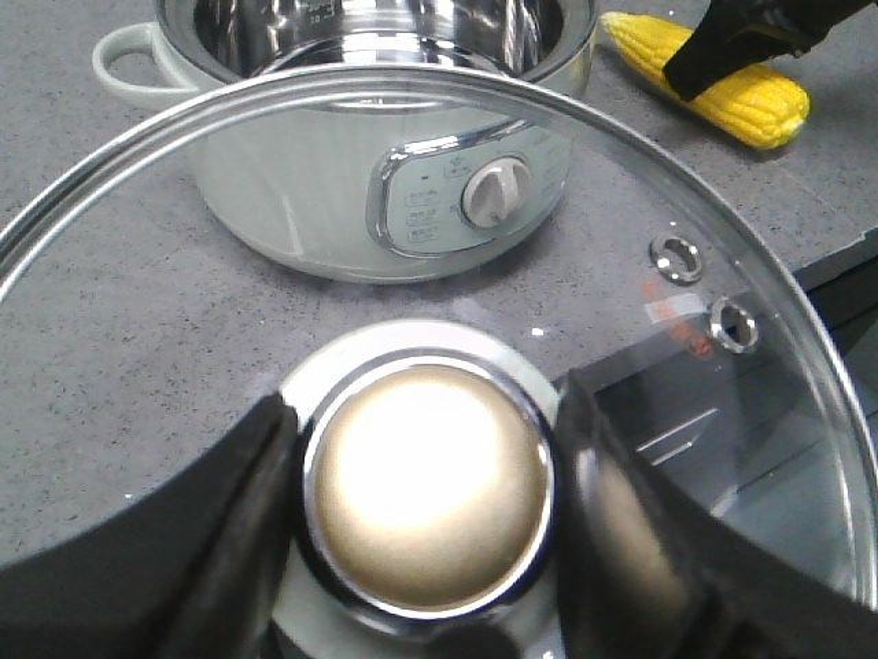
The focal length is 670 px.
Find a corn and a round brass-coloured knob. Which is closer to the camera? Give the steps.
Corn: at (757, 103), depth ≈ 47.1 cm
Round brass-coloured knob: at (428, 479), depth ≈ 10.5 cm
Compare the depths: 10.5 < 47.1
Answer: round brass-coloured knob
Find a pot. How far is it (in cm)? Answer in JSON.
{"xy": [446, 186], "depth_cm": 32.2}
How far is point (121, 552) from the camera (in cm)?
6.9
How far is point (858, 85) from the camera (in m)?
0.563
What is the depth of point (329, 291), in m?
0.406
